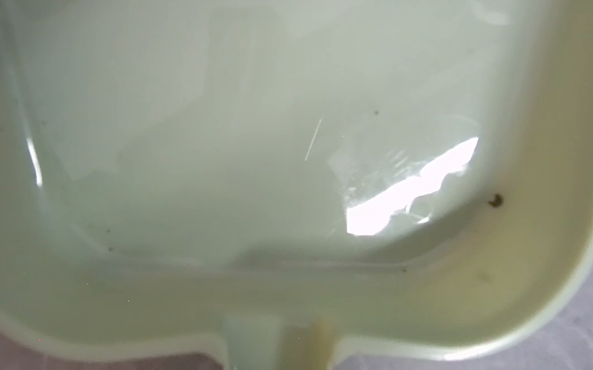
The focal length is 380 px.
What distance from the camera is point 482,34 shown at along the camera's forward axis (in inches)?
3.35

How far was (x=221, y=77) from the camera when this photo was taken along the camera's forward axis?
0.081 m

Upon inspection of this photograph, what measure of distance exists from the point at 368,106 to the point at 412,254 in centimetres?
3.5

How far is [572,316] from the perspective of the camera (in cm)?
10.6

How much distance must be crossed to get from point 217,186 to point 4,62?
0.159ft

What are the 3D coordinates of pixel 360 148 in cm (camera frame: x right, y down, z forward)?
(1.4, -0.7, 8.7)

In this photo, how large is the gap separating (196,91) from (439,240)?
0.213 ft

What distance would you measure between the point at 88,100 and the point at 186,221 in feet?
0.103

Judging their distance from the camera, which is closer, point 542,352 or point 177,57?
point 177,57

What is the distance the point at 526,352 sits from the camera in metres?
0.108

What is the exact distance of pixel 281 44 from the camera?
81mm

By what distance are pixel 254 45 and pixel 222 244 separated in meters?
0.042

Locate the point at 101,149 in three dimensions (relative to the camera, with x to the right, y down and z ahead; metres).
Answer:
(-0.043, -0.007, 0.080)

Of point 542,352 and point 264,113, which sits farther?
point 542,352

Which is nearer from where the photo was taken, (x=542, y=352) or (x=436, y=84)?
(x=436, y=84)

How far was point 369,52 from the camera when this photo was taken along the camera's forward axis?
0.083 metres

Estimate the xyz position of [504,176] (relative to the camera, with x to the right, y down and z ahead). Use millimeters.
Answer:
(47, -1, 91)

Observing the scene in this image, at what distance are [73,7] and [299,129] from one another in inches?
2.00

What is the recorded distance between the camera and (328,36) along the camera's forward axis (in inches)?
3.23

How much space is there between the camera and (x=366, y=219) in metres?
0.090

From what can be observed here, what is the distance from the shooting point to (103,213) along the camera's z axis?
3.25 inches
